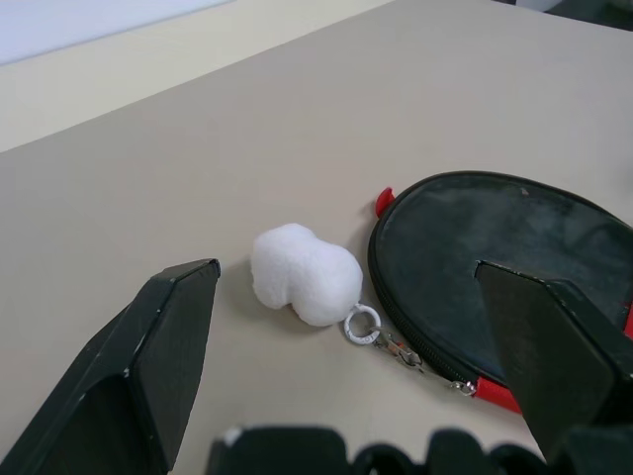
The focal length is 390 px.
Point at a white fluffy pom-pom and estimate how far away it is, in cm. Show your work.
Pixel: (302, 271)
Edge pixels: (252, 252), (359, 297)
Size in the image = sqrt((359 - 252)^2 + (297 - 252)^2) = 116 px
Actual size ≈ 6.3 cm
Depth = focal length * actual size / size in the image = 390 * 6.3 / 116 = 21.2 cm
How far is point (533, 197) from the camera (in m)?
0.281
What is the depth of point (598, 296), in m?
0.225
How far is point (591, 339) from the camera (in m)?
0.064
